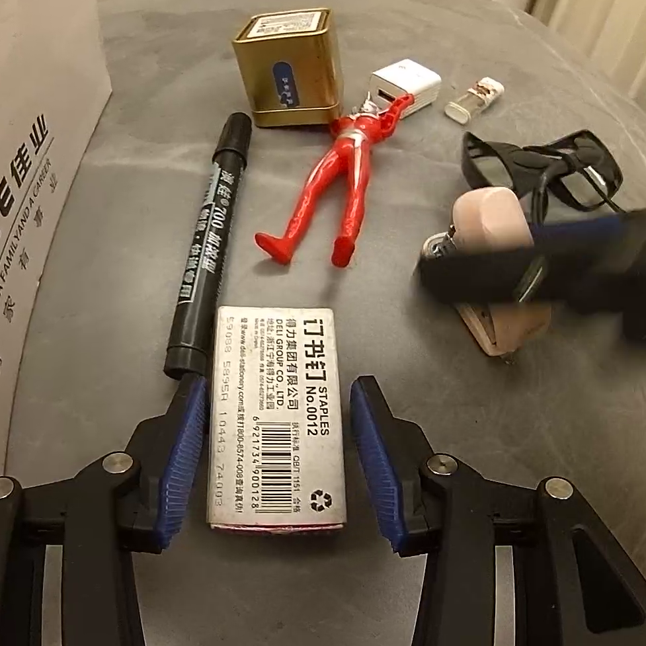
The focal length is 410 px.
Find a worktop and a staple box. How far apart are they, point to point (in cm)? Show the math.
Worktop: at (411, 14), depth ≈ 35.9 cm
Staple box: at (278, 418), depth ≈ 11.1 cm
Difference across the image ≈ 36.2 cm
Depth difference = 35.9 − 11.1 = 24.8 cm
Total distance = √(difference across the image² + depth difference²) = √(36.2² + 24.8²) = 43.9 cm
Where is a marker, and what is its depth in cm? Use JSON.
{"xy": [208, 239], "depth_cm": 15.2}
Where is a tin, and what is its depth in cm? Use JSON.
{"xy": [289, 67], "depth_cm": 17.6}
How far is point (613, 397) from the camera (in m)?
0.130
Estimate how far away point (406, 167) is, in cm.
19.9
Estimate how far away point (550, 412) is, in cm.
12.8
